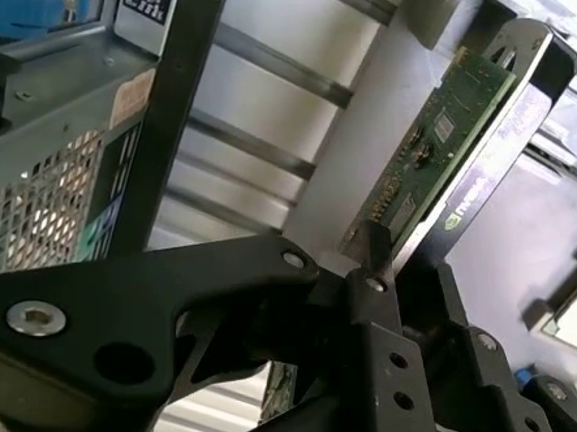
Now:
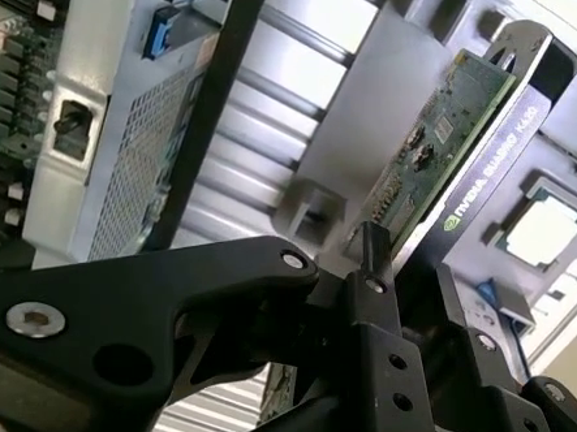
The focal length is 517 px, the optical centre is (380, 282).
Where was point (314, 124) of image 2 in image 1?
[298, 181]
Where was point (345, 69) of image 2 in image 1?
[339, 109]
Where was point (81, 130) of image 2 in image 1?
out of view
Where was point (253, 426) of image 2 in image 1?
out of view
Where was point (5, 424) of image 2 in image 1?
on the gripper
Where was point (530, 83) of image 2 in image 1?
moved
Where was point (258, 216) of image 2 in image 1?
hidden
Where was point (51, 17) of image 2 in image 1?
out of view
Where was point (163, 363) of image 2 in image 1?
on the gripper
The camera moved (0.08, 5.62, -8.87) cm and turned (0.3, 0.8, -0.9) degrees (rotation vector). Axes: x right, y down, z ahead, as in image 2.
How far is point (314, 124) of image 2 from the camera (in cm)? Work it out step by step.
Same point in image 1: (298, 181)
Lens distortion: small
With the camera's turn undone = (298, 181) rotated by (-0.3, -0.8, 0.9) degrees = (292, 182)
Shift in y = 182 − 124 = 58 px
Pixels from centre = 182 − 282 = -100 px
Depth = (focal length × move down − pixels from centre × move ahead) / shift = (517 × 5.62 − (-100) × (-8.87)) / 58 = (2905.54 − 887) / 58 = 2018.54 / 58 = 34.8 cm
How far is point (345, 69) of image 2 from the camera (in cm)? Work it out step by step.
Same point in image 1: (339, 109)
Lens distortion: small
With the camera's turn undone = (339, 109) rotated by (-0.3, -0.8, 0.9) degrees = (335, 111)
Shift in y = 111 − 69 = 42 px
Pixels from centre = 111 − 282 = -171 px
Depth = (focal length × move down − pixels from centre × move ahead) / shift = (517 × 5.62 − (-171) × (-8.87)) / 42 = (2905.54 − 1516.77) / 42 = 1388.77 / 42 = 33.1 cm
